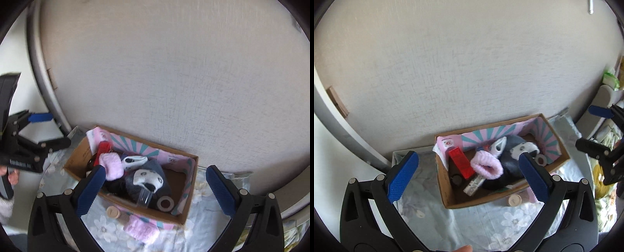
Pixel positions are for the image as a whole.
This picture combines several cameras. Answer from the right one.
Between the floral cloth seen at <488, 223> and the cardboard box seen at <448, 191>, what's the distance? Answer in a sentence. Going straight from the floral cloth seen at <488, 223> to the cardboard box seen at <448, 191> covers 15.7 cm.
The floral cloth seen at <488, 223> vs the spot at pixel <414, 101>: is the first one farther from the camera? yes
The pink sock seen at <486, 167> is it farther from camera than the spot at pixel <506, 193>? yes
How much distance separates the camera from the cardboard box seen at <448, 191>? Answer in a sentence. From where the picture was taken, the cardboard box seen at <448, 191> is about 24.6 cm away.
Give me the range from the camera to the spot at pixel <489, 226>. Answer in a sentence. Seen from the camera, the spot at pixel <489, 226> lies at a depth of 24.3 cm.
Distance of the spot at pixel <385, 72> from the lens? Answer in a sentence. The z-distance from the camera to the spot at pixel <385, 72> is 14.1 cm.
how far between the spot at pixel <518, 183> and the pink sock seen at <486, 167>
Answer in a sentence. distance from the spot at pixel <518, 183> to the pink sock seen at <486, 167> is roughly 8.6 cm
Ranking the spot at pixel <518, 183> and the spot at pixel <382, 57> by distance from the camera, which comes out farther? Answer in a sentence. Seen from the camera, of the spot at pixel <518, 183> and the spot at pixel <382, 57> the further one is the spot at pixel <518, 183>.
